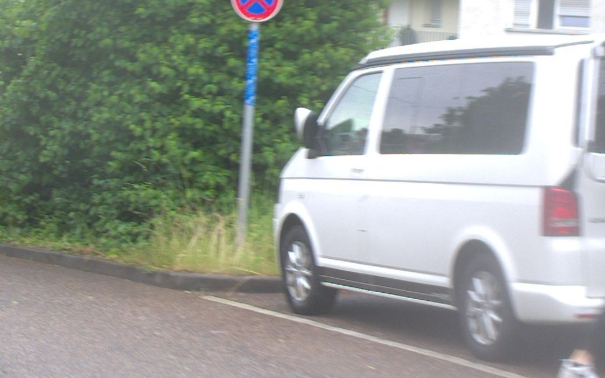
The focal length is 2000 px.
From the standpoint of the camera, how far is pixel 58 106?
20560 mm

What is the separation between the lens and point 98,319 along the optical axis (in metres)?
15.1

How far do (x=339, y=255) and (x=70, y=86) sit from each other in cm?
652

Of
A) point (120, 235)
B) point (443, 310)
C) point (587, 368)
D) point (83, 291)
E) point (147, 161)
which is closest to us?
point (587, 368)

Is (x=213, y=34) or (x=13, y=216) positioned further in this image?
(x=13, y=216)

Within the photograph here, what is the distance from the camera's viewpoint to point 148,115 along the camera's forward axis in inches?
726

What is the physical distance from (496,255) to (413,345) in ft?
3.76

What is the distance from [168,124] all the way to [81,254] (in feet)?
6.39

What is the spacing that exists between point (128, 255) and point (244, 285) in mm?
2371

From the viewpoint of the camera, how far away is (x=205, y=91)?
1787cm

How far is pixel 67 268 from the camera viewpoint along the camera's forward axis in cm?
1941

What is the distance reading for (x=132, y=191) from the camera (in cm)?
1905

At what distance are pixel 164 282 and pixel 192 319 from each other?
2413 millimetres

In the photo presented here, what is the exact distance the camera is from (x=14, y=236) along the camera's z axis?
70.1 ft

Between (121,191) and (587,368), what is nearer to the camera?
(587,368)

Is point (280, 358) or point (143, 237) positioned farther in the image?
point (143, 237)

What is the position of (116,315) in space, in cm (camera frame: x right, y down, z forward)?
(-144, 97, 1548)

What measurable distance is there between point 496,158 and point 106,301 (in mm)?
5407

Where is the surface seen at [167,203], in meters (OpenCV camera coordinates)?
(-1.23, 0.13, 18.18)

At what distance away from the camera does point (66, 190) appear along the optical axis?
2167cm

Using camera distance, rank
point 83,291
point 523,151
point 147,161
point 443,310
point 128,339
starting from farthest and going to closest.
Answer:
point 147,161
point 83,291
point 128,339
point 443,310
point 523,151

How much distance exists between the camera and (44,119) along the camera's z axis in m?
20.8

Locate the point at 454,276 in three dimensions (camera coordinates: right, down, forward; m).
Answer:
(0.95, 0.54, 12.61)
